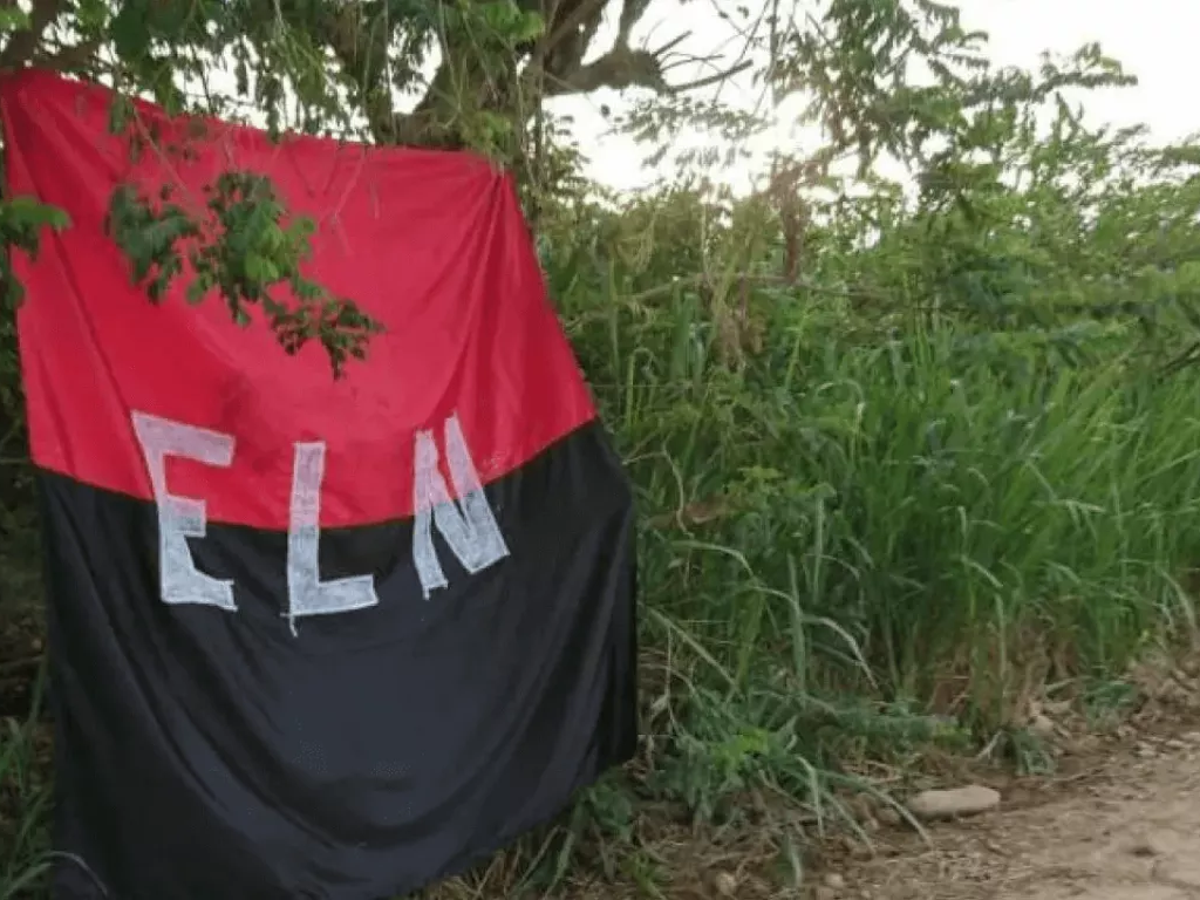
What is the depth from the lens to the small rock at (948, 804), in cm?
338.3
